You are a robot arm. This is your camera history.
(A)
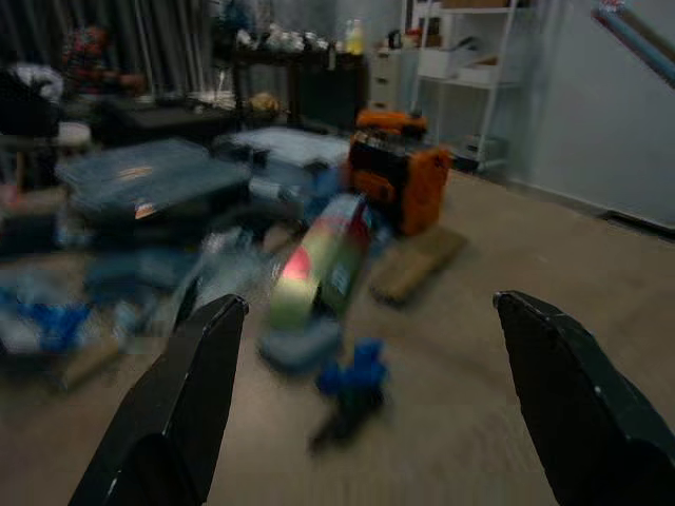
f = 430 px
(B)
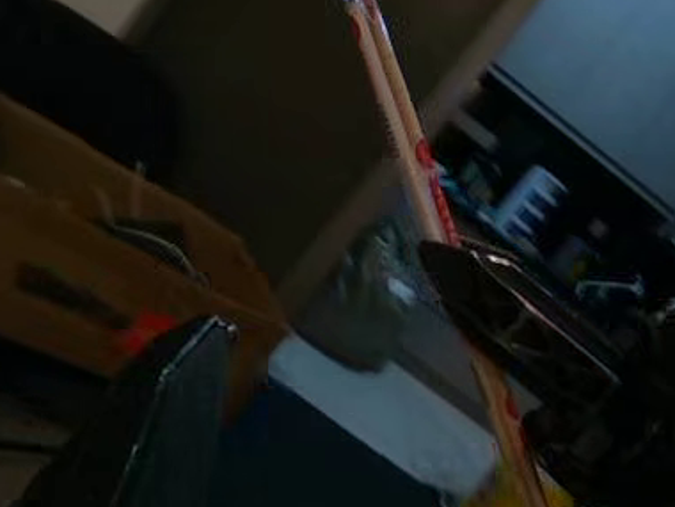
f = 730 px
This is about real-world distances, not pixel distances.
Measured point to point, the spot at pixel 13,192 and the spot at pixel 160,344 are 85.3 centimetres apart.
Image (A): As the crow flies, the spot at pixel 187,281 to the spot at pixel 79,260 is 9.0 centimetres.
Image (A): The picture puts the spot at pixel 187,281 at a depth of 30.3 centimetres.
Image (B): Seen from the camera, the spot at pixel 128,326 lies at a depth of 91.9 centimetres.
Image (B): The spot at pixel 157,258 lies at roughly 91.0 centimetres from the camera.
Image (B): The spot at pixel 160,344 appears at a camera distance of 9.5 centimetres.
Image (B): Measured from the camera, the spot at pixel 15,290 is 89.0 centimetres away.
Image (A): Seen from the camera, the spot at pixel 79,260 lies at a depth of 31.8 centimetres.
